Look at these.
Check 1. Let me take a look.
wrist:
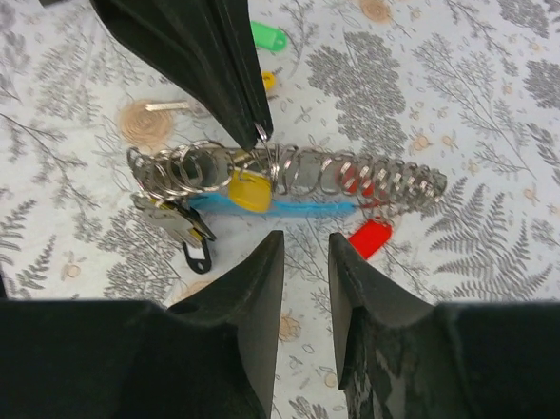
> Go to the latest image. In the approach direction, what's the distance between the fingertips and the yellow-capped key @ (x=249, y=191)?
22 millimeters
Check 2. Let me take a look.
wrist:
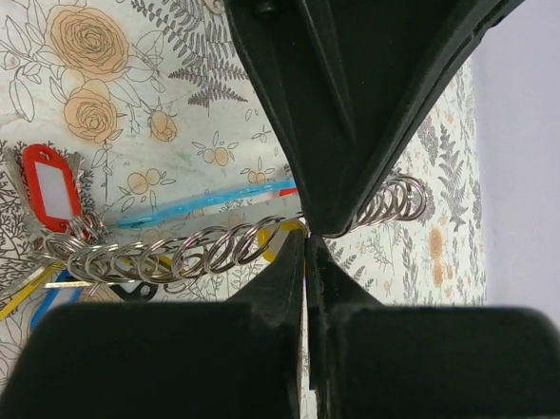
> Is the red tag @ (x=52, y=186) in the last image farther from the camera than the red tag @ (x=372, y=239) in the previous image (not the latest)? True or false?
false
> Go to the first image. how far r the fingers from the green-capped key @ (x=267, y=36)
232 millimeters
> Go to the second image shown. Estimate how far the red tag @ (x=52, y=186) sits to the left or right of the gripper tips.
left by 120 millimeters
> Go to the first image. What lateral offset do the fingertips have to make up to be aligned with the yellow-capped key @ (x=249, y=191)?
left by 24 millimeters
